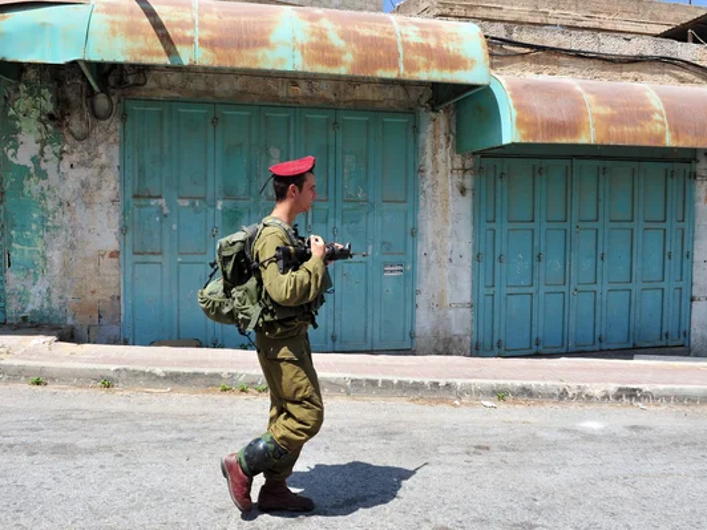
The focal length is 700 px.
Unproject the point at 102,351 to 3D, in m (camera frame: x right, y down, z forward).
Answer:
(-2.54, 0.87, 7.08)

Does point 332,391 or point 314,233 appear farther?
point 314,233

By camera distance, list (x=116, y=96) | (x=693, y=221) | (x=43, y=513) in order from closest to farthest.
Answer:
(x=43, y=513) → (x=116, y=96) → (x=693, y=221)

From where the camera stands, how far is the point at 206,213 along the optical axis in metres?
7.95

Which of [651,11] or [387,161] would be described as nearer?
[387,161]

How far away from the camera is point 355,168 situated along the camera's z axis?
8.33m

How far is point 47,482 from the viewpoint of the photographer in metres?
3.84

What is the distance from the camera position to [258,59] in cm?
672

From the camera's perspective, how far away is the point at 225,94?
26.0ft

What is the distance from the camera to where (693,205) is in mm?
9505

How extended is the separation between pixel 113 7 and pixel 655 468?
19.6ft

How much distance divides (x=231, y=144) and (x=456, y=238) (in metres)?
2.92

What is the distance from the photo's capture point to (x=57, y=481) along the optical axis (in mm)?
3867

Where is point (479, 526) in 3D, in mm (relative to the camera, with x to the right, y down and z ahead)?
(629, 1311, 3520)

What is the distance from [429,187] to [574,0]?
4.27 meters

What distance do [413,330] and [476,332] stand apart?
31.7 inches

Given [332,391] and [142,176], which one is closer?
[332,391]

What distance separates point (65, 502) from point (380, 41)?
5.21 m

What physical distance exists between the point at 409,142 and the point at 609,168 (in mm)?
2707

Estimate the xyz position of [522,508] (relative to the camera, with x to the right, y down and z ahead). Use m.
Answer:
(0.92, 1.32, 3.80)

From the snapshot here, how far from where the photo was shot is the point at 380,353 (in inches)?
332

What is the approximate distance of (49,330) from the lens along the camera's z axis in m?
7.59

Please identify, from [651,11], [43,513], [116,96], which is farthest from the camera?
[651,11]
